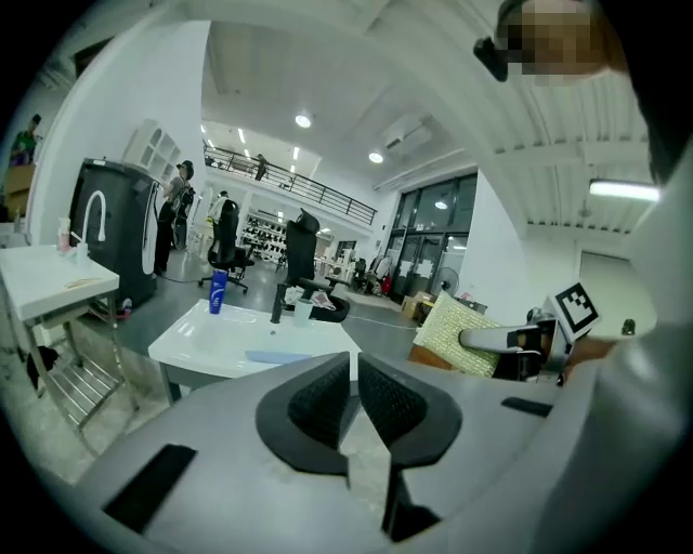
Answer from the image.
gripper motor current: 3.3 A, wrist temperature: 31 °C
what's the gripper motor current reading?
3.3 A
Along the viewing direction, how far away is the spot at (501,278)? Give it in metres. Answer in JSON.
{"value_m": 2.3}
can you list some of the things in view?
office chairs, a white sink, a blue bottle, a faucet, a railing, ceiling lights
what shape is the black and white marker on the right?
it's a square with a blocky pattern inside.
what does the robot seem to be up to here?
it looks like a gripper is being set up for a cleaning or tidying job around a white sink.
